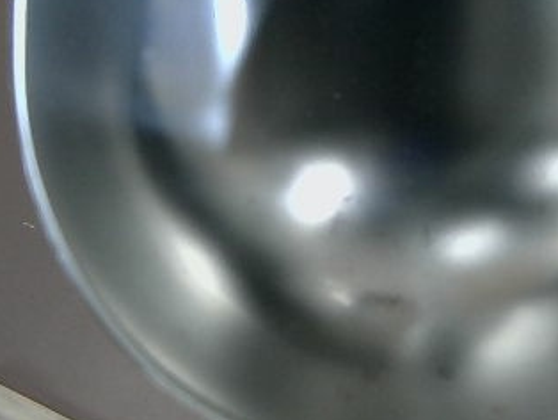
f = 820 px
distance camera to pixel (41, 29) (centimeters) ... 15.5
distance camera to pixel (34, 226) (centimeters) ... 40.9
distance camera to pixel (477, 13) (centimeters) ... 14.9
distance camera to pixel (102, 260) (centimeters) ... 13.9
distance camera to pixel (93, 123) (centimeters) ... 14.6
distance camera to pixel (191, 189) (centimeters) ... 14.7
